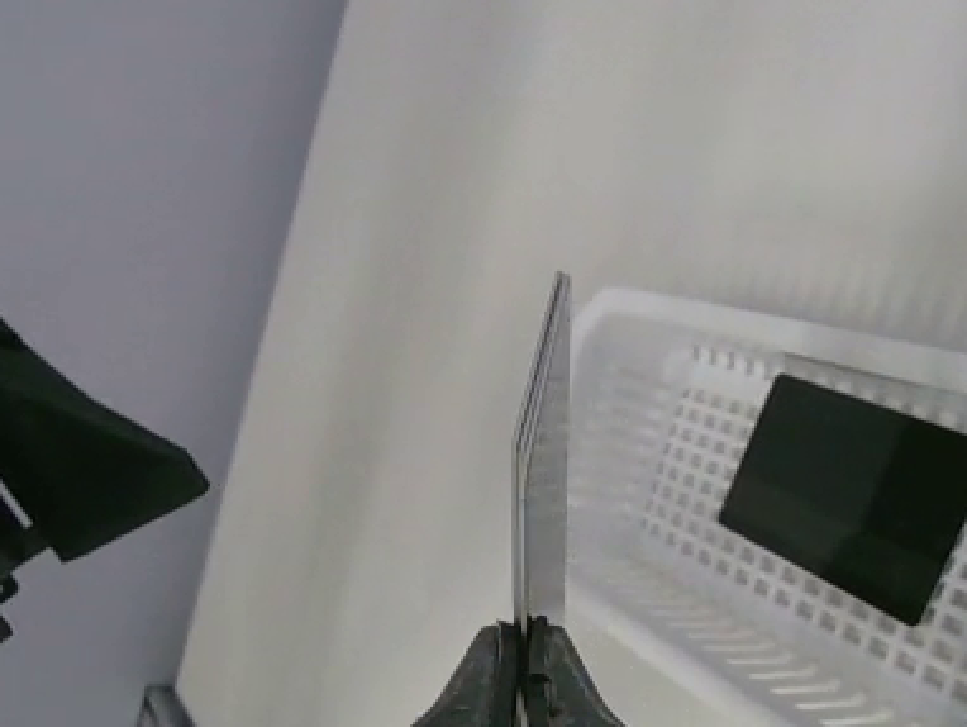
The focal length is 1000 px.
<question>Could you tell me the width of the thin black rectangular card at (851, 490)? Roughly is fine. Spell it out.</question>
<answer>Five centimetres</answer>
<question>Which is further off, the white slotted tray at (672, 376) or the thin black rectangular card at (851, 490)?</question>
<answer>The white slotted tray</answer>
